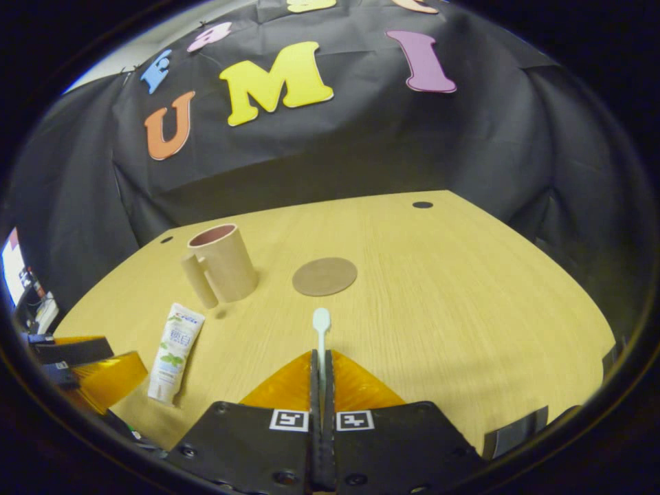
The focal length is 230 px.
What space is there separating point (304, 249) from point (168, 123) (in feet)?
2.770

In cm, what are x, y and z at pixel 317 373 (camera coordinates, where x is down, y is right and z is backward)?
(8.3, -0.7, -10.8)

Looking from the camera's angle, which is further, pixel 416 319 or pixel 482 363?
pixel 416 319

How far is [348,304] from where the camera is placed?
9.38 inches

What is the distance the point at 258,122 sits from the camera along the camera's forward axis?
1.849ft

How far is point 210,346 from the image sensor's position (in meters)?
0.197

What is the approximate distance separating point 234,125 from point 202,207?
353 mm

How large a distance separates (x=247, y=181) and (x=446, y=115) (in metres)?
0.663

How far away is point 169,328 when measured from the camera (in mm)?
186

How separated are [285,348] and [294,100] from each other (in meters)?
0.704

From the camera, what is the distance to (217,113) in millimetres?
547

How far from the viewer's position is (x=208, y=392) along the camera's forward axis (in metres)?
0.137

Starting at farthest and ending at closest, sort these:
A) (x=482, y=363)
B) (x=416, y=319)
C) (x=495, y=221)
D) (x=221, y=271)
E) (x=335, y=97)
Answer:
(x=335, y=97), (x=495, y=221), (x=221, y=271), (x=416, y=319), (x=482, y=363)

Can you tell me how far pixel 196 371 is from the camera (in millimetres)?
162

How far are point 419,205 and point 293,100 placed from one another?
0.512 m

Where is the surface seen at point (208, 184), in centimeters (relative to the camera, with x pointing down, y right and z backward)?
(-25.4, -42.2, -66.0)

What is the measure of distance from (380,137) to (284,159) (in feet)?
0.968

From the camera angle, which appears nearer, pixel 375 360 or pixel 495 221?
pixel 375 360

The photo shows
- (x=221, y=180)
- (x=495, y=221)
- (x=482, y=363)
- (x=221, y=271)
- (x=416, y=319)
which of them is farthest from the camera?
(x=221, y=180)

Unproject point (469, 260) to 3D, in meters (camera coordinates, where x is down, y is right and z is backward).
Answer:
(0.019, 0.201, -0.272)

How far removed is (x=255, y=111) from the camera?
0.545 m

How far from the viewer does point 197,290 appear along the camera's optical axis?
8.49 inches

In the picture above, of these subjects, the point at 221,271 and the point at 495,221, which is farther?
the point at 495,221
